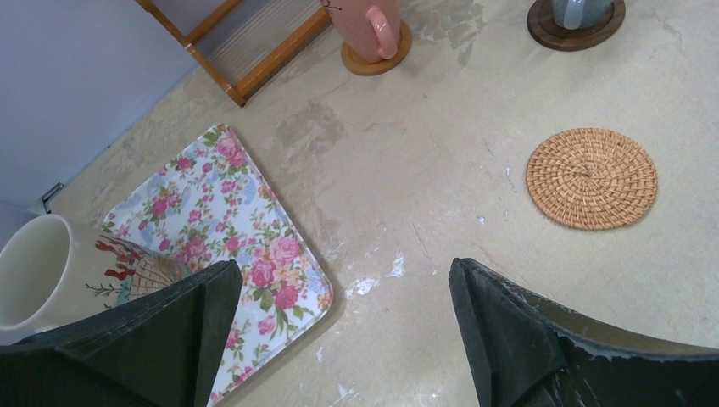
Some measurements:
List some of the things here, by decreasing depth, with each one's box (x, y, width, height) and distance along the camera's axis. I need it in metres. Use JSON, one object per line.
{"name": "wooden rack", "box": [136, 0, 194, 107], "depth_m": 0.469}
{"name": "round wooden coaster", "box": [342, 20, 70, 56], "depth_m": 0.448}
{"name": "floral tray", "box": [103, 125, 230, 280], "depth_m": 0.436}
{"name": "round wooden coaster", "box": [527, 0, 99, 52], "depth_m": 0.380}
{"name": "pink mug", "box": [320, 0, 80, 64], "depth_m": 0.373}
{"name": "white mug", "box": [0, 215, 191, 117], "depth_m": 0.332}
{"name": "woven round coaster", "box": [526, 128, 132, 102], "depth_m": 0.312}

